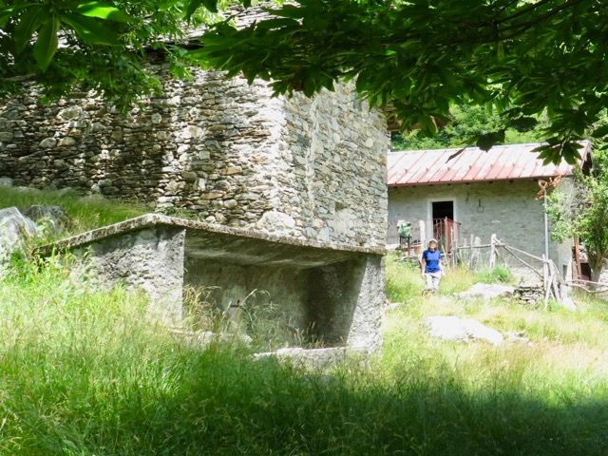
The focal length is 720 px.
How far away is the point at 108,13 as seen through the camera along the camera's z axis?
1.73 m

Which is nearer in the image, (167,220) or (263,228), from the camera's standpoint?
(167,220)

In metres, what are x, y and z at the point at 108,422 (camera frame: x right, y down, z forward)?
(-0.98, 0.98, 3.63)

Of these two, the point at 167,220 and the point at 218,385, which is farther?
the point at 167,220

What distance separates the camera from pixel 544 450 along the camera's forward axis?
4.47 m

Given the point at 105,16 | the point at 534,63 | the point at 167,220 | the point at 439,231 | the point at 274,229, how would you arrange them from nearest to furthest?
the point at 105,16
the point at 534,63
the point at 167,220
the point at 274,229
the point at 439,231

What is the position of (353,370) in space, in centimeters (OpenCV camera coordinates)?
(41, 116, 590)

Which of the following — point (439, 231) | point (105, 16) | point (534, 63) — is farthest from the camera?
point (439, 231)

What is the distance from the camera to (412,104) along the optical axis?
12.9 feet

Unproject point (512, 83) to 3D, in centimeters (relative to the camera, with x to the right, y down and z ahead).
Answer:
(110, -77, 380)

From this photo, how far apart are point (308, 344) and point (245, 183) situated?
13.8ft

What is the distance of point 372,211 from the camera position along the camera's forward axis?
13938mm

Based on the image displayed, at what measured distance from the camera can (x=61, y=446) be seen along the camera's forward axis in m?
3.29

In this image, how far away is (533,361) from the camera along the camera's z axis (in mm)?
8461

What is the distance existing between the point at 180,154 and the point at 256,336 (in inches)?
230

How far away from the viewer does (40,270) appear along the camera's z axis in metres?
6.16

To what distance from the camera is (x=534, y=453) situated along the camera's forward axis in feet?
14.3

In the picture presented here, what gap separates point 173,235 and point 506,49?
2883mm

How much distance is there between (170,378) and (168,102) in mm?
8028

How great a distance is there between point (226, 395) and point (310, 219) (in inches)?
296

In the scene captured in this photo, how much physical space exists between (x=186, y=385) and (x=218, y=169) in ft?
23.5

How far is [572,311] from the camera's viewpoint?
1656 centimetres

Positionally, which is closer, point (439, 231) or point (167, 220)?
point (167, 220)
